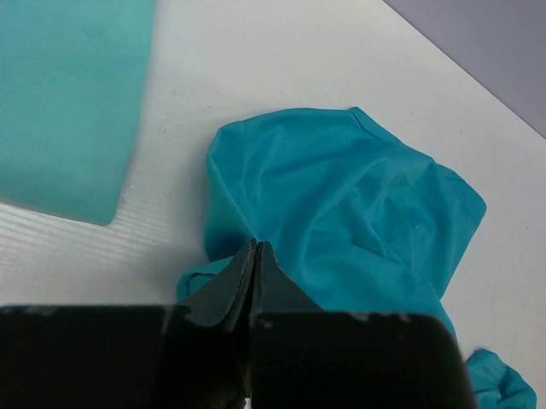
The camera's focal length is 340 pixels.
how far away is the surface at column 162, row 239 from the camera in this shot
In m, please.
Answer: 0.219 meters
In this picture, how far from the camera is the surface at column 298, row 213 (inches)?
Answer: 10.3 inches
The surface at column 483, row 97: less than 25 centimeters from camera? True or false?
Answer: false
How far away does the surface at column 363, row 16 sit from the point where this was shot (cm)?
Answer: 35.0 centimeters
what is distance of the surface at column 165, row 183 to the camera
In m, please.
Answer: 0.224 meters
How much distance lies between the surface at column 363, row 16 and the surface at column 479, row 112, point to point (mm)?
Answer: 222 millimeters
